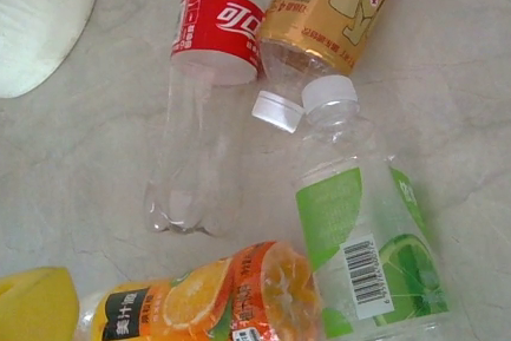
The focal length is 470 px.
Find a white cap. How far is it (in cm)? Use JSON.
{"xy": [322, 91], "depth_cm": 27.3}
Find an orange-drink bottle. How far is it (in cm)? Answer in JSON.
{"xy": [241, 312], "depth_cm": 22.9}
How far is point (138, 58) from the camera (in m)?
0.434
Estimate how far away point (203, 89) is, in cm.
34.0
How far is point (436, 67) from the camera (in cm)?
28.5
